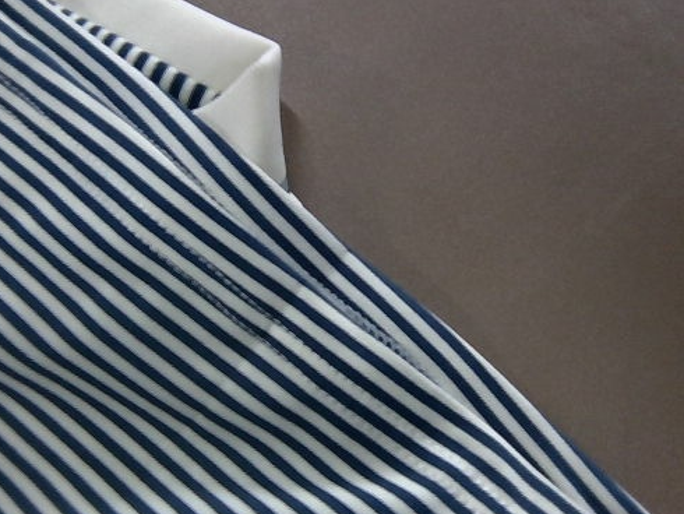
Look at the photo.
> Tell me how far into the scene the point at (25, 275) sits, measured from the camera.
Roughly 17.4cm.
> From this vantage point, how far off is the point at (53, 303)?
17.2cm, roughly.
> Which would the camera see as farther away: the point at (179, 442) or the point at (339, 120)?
Farther: the point at (339, 120)
